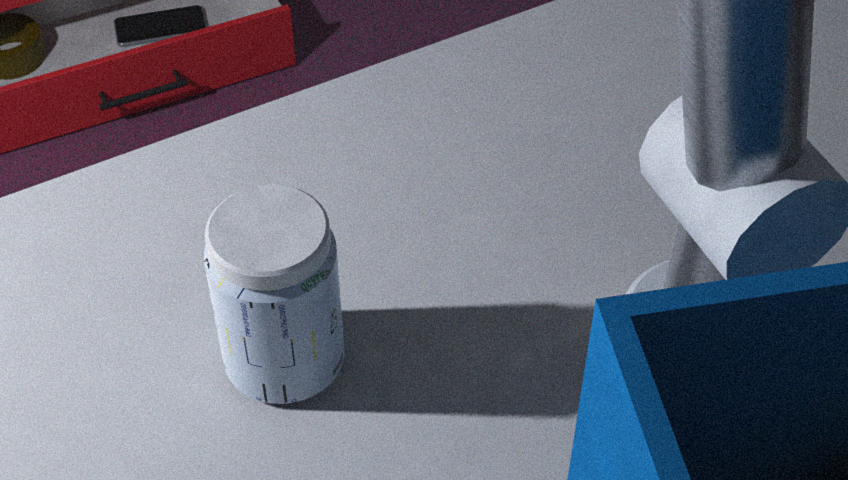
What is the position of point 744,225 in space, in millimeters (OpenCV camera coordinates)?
(154, -7, 628)

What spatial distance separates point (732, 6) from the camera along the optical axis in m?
0.538

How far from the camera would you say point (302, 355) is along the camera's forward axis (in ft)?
2.383

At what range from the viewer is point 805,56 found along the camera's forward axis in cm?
57.9

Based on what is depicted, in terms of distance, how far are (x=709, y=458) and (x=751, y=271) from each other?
3.92 inches

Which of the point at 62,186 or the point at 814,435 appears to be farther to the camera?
the point at 62,186

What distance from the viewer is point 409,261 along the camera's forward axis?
83.5 centimetres

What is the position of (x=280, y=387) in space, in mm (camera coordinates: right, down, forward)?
(-82, 84, 743)

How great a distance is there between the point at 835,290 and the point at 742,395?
0.073 meters

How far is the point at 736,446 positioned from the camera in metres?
0.618

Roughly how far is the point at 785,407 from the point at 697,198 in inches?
4.53

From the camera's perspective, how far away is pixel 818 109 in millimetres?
930

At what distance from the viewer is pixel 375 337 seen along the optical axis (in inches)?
31.28

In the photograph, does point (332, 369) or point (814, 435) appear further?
point (332, 369)

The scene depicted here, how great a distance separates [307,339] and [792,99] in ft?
0.949

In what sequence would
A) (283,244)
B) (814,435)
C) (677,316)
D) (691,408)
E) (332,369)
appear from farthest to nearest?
1. (332,369)
2. (283,244)
3. (814,435)
4. (691,408)
5. (677,316)

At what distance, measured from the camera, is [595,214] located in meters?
0.862
